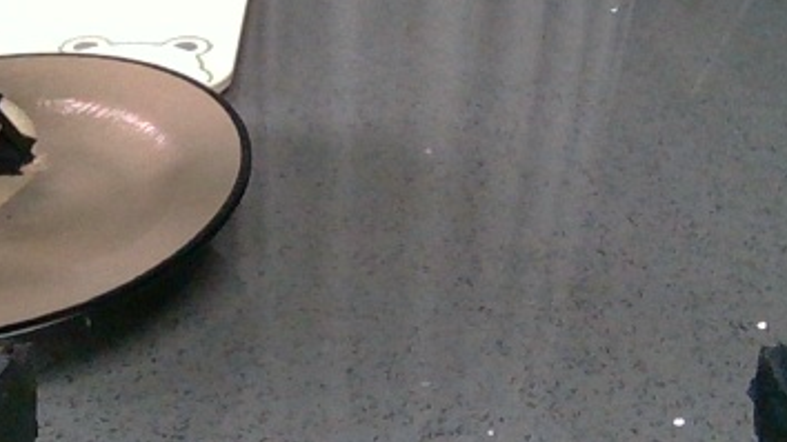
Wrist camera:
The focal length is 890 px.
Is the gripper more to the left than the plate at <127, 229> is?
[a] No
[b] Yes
a

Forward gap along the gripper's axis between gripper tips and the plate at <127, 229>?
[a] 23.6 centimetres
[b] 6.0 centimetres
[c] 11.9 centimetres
a

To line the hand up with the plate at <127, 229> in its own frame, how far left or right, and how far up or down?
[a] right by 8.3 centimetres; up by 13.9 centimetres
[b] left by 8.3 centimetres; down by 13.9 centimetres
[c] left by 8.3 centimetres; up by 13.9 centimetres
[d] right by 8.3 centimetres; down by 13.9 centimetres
b

